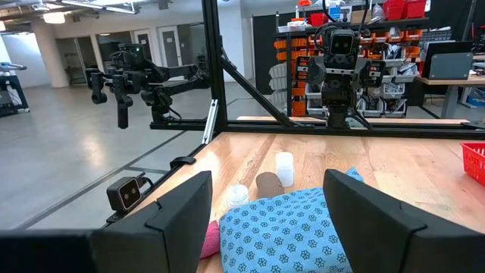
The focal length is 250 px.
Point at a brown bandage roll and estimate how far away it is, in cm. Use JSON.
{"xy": [270, 188], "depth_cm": 42.9}
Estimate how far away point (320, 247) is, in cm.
25.3
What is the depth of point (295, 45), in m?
2.457
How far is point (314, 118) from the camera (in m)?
0.811
